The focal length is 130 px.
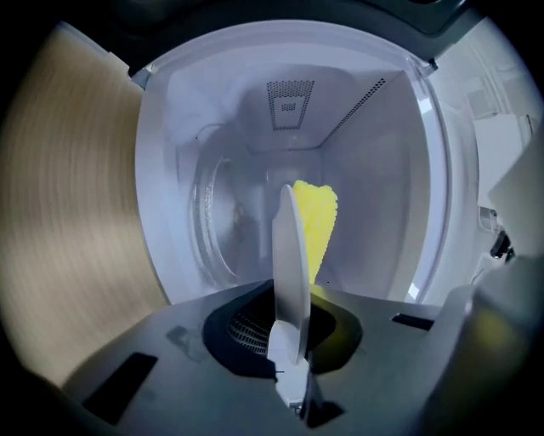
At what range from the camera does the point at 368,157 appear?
0.148 metres

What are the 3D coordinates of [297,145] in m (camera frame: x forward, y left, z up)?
(0.259, -0.052, 0.158)

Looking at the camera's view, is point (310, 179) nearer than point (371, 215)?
No

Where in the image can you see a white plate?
(289, 255)

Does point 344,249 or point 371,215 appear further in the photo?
point 344,249

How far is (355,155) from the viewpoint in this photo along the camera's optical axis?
171 millimetres

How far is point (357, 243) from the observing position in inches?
7.59

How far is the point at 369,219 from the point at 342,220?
0.232 ft

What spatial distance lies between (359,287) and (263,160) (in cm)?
32.0

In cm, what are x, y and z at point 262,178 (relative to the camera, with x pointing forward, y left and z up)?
(29.1, 2.6, 8.9)

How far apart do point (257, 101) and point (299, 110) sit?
0.066 m

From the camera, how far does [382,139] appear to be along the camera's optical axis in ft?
0.382

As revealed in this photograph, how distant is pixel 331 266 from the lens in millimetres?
270

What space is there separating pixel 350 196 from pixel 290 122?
0.166 meters

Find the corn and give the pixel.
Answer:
(316, 223)

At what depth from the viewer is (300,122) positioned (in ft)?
0.626

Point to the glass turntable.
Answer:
(212,226)

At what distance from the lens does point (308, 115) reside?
0.552 ft

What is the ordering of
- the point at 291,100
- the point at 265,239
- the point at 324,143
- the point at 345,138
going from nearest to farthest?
1. the point at 291,100
2. the point at 345,138
3. the point at 324,143
4. the point at 265,239

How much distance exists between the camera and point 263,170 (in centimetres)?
28.7
